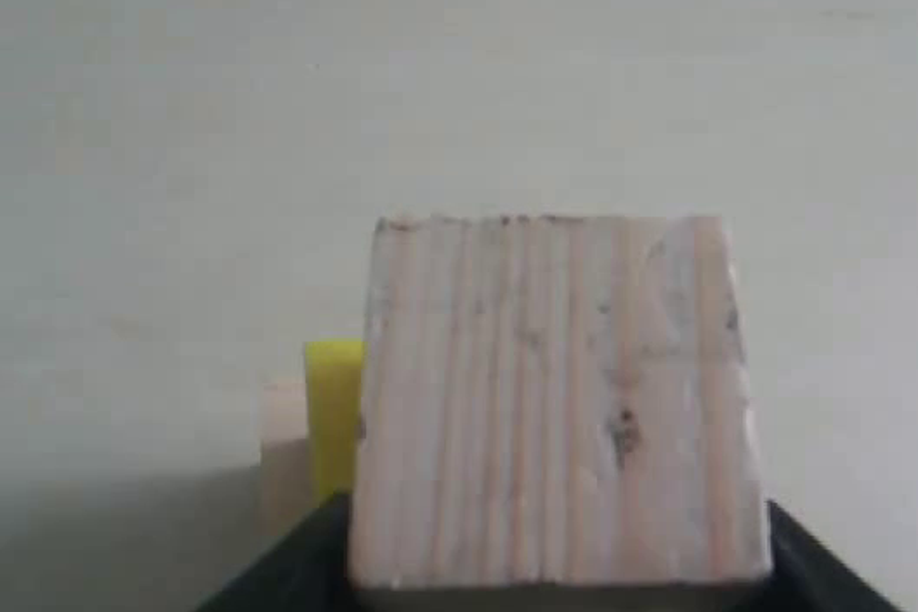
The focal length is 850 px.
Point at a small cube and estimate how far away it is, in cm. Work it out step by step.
Pixel: (557, 477)
Opposite edges: (361, 423), (752, 423)
Span in pixels = 752 − 361 = 391 px
Real span ≈ 4.5 cm
Distance from the camera = focal length × real span ÷ span in pixels = 850 × 4.5 ÷ 391 = 9.8 cm
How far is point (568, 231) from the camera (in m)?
0.109
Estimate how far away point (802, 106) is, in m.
0.402
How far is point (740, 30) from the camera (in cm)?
41.3
